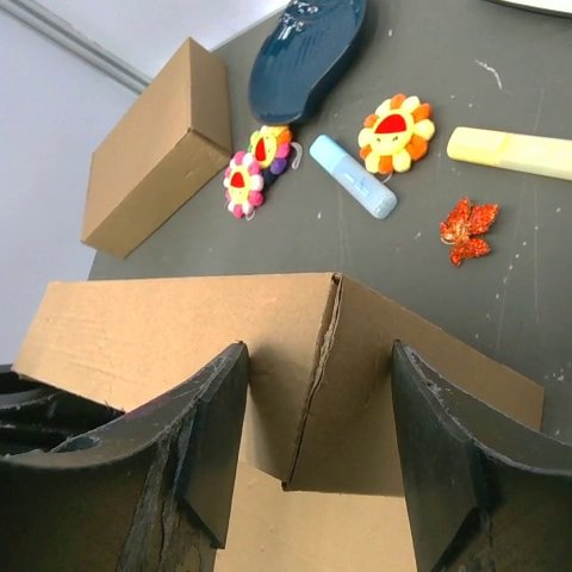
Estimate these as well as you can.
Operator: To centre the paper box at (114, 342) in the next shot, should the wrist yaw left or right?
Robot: left
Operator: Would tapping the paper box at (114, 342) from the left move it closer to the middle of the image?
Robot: yes
